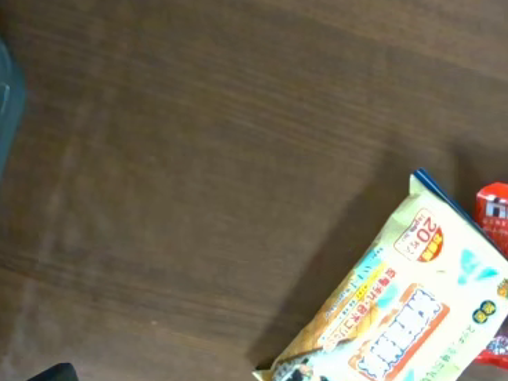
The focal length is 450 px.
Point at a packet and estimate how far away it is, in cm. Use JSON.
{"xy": [409, 318], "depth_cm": 34.5}
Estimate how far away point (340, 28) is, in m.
0.38
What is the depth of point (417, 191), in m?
0.35
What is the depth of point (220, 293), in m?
0.37
